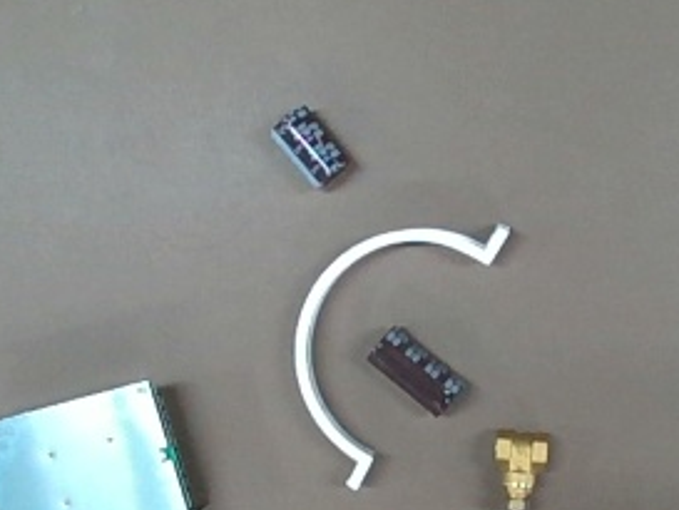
How far is the spot at x=302, y=292 from where the picture was taken (millimeters)? Return JSON.
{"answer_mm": 653}
i need the depth for the spot at x=8, y=481
Answer in millimeters. Return JSON.
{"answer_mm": 643}
Find the depth of the spot at x=486, y=148. Answer in millimeters. Return JSON.
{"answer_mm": 638}
Where along the depth axis is the spot at x=33, y=332, counting from the camera (millimeters)? Return JSON.
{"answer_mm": 676}
